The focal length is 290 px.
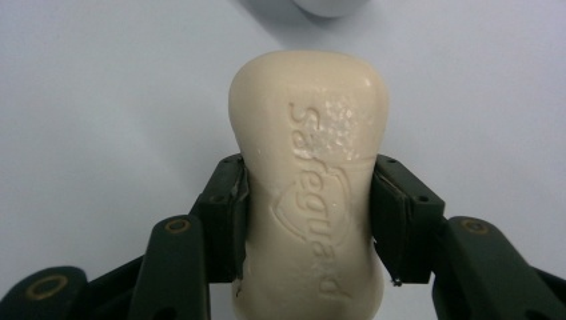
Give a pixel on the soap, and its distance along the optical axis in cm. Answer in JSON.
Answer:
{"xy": [310, 180], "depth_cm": 8.2}

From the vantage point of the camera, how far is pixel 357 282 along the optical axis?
0.283ft

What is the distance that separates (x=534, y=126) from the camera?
0.234 m

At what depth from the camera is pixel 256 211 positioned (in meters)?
0.087

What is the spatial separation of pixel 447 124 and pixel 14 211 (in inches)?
11.55

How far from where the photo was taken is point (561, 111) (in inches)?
9.44

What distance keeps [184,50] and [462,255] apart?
203 millimetres

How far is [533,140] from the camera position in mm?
231

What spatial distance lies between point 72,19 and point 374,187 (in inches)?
8.90

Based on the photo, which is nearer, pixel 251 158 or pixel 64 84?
pixel 251 158

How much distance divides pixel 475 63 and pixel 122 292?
11.16 inches

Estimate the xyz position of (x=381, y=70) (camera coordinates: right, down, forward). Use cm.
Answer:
(7.6, -6.9, 22.3)

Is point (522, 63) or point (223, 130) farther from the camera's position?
point (522, 63)

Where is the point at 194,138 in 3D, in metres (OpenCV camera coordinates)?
(-0.058, -0.014, 0.191)

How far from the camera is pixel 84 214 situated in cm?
17.2

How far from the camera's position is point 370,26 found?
23.0cm

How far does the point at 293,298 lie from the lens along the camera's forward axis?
85 mm

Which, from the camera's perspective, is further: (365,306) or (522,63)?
(522,63)
